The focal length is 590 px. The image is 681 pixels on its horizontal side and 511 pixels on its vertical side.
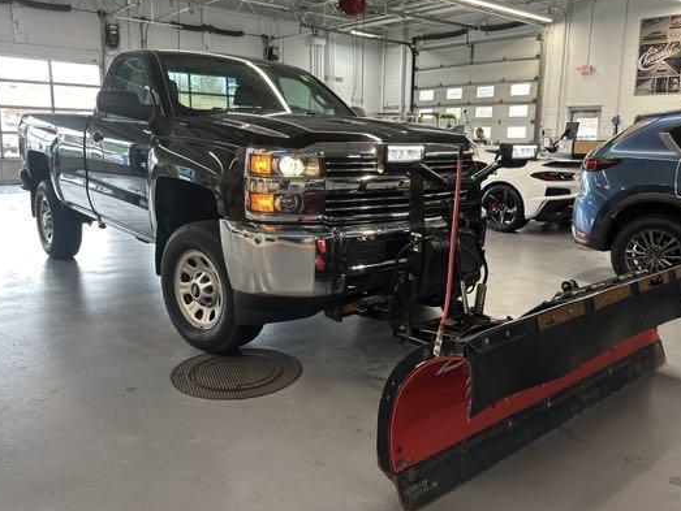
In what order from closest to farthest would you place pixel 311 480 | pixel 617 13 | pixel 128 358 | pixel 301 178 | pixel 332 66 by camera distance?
1. pixel 311 480
2. pixel 301 178
3. pixel 128 358
4. pixel 617 13
5. pixel 332 66

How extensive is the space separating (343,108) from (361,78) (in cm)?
1814

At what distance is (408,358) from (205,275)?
1.75 metres

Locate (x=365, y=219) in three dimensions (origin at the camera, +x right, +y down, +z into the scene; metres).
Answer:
(0.12, -0.18, 2.90)

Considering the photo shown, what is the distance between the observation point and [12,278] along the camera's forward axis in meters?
5.33

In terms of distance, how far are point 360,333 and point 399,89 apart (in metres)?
18.7

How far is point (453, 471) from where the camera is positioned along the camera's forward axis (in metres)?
2.18

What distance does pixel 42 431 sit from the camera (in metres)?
2.63

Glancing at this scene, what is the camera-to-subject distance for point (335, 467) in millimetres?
2362

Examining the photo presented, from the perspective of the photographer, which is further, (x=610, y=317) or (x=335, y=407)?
(x=335, y=407)

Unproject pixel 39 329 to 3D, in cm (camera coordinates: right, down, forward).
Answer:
(-200, 49, 397)

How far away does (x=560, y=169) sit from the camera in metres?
7.95

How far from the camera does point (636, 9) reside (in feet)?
47.9

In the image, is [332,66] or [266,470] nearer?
[266,470]

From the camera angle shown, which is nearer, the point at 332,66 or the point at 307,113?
the point at 307,113

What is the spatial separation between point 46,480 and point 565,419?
217cm

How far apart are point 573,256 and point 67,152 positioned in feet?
17.7

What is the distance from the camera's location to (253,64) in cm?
423

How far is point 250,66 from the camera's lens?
13.7ft

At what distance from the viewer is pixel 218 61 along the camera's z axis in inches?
160

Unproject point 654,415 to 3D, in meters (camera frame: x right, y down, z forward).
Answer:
(1.52, 0.77, 2.80)

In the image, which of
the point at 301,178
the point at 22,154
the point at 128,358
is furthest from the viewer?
the point at 22,154

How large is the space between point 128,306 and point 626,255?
413cm
